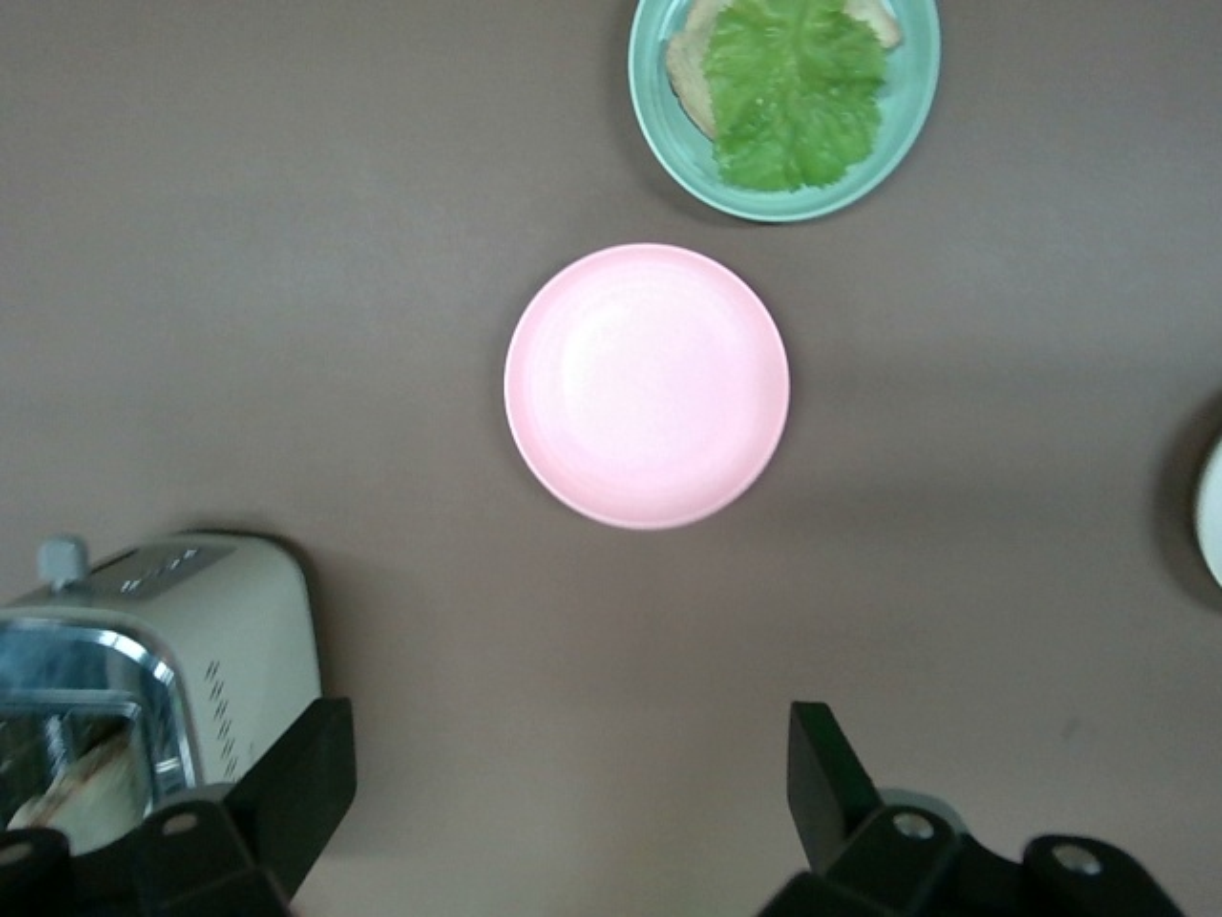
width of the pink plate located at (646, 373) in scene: 0.20 metres
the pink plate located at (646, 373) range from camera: 0.54 metres
